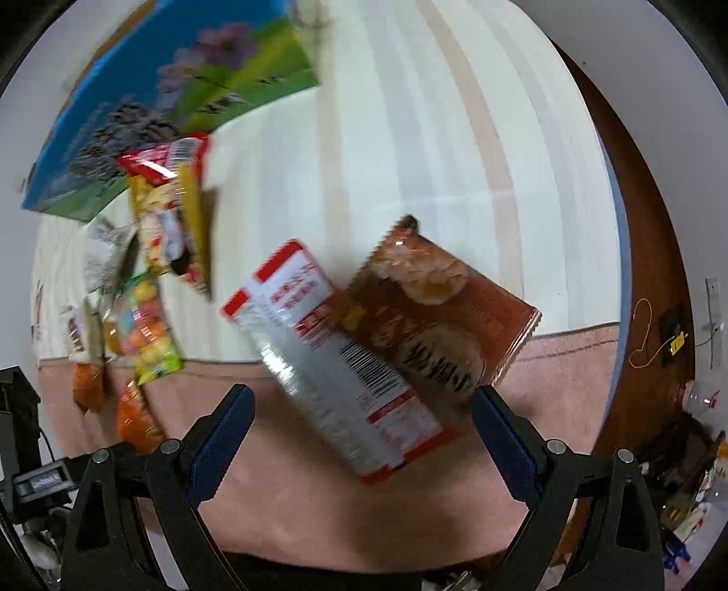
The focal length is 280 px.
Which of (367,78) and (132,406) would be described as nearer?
(367,78)

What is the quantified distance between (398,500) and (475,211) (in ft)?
0.58

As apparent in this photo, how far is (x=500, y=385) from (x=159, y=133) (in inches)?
11.00

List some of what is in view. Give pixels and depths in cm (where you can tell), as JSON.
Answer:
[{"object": "striped white blanket", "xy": [410, 150], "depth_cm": 12.7}, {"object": "red-and-white packet", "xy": [337, 359], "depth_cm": 14.2}, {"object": "brown pastry packet", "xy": [442, 318]}]

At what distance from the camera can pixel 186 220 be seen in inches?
5.35

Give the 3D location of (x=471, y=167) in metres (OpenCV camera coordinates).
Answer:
(0.057, -0.071, 0.122)

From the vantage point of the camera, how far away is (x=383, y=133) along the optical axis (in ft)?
0.42

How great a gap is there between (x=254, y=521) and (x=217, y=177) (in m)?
0.26

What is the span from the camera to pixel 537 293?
12.5cm

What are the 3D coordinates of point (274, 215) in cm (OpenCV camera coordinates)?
(-4.7, -5.1, 14.5)

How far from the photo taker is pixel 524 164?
0.12m

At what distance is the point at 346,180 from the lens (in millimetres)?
135

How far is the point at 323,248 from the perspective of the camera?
0.465 feet

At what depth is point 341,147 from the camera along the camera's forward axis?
0.438ft

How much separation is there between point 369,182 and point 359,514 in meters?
0.21

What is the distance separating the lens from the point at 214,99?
0.416ft

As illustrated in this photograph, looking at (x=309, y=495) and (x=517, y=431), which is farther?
(x=309, y=495)
